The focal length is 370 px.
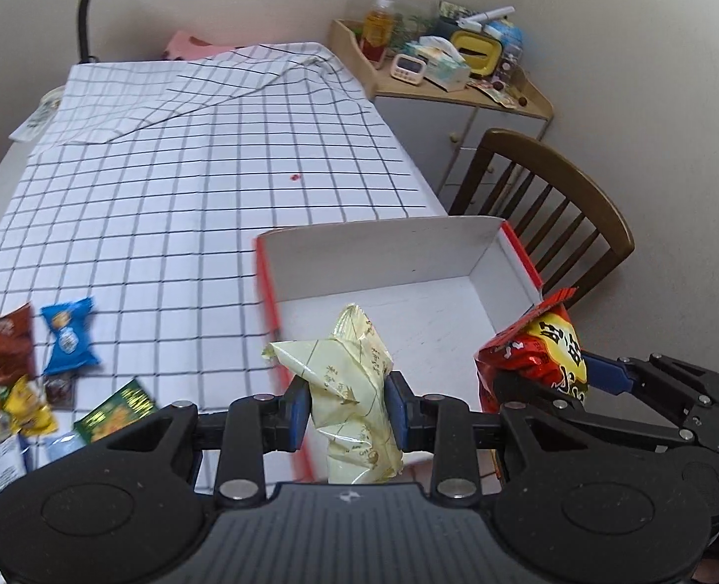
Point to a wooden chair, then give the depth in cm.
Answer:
(576, 194), 76.3 cm

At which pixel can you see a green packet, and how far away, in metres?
[115, 410], 0.281 metres

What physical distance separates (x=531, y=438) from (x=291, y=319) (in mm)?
344

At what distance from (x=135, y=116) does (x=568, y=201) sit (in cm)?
97.5

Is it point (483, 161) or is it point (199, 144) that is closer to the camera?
point (199, 144)

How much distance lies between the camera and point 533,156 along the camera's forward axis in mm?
776

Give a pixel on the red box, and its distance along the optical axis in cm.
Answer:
[266,283], 29.7 cm

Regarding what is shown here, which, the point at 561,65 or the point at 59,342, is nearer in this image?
the point at 59,342

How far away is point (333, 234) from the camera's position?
349 mm

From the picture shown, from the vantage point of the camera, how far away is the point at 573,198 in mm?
773

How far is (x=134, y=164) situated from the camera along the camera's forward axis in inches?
19.31

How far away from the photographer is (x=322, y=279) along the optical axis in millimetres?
399

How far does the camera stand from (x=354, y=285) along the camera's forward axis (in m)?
0.428

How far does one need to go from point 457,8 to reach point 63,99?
3.583 ft

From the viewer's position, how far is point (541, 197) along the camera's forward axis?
83.9cm

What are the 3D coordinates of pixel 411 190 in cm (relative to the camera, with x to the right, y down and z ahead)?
(8.4, -16.3, 57.8)

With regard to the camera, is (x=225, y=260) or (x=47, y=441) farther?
(x=225, y=260)

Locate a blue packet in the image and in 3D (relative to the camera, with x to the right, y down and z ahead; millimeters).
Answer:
[68,338], at (-293, 47, 288)

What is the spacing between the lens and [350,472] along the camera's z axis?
132mm

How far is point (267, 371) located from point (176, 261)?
0.180 m

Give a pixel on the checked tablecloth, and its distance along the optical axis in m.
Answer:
(179, 184), 0.485 m

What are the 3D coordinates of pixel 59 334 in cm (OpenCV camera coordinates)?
(-30.4, 4.4, 28.5)

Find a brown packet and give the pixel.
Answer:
(5, 350)
